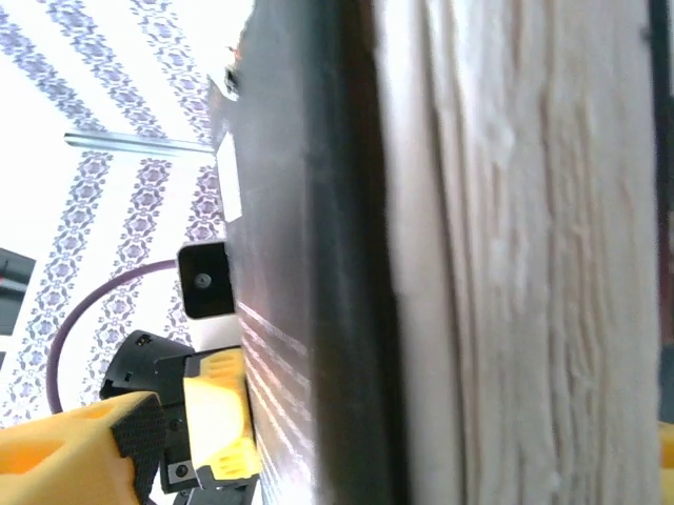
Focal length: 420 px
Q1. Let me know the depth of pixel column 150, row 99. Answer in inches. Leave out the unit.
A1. 30.9

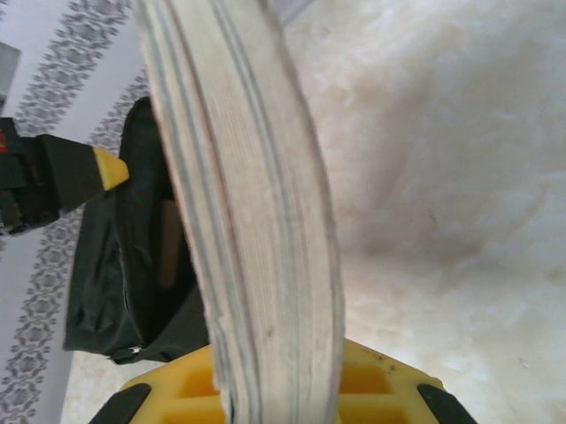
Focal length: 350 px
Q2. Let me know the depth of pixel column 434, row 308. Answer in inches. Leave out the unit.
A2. 10.1

